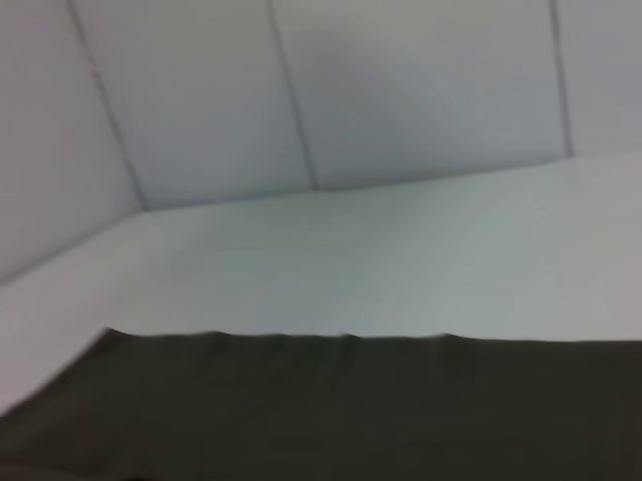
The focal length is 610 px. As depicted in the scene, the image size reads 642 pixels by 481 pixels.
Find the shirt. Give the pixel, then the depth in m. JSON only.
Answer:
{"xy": [331, 411], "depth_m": 0.415}

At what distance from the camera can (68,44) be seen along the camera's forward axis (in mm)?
1070

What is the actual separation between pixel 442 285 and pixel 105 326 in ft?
1.199

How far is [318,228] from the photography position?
0.820 metres

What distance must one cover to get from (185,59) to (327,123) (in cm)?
27.4

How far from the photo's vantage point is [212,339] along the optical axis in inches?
22.38

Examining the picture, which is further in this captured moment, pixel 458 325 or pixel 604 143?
pixel 604 143

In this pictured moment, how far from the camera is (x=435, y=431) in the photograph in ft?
1.218

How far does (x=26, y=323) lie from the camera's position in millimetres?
737

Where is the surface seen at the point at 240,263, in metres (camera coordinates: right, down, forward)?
(-0.108, 0.025, 0.760)

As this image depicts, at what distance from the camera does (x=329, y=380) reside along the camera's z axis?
1.488 ft

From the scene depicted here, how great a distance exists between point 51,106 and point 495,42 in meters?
0.721

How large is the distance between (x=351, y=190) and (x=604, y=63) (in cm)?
39.0

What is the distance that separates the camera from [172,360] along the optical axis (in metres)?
0.547

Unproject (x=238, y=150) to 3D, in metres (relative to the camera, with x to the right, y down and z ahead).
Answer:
(-0.152, -0.159, 1.043)

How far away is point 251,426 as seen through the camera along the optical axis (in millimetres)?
421

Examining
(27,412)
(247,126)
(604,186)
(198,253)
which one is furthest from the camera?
(247,126)
